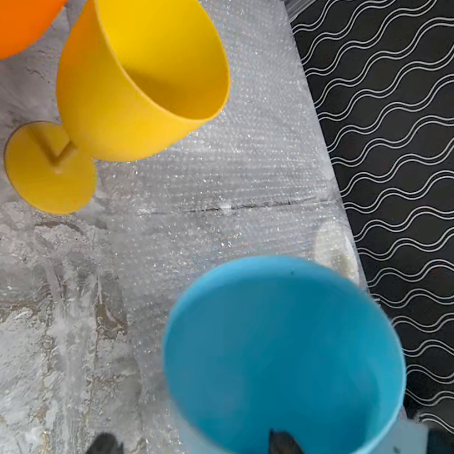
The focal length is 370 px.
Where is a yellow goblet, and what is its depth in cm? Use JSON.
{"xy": [151, 28], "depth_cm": 21.8}
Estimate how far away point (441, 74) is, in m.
0.558
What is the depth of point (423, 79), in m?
0.575
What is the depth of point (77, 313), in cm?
29.6
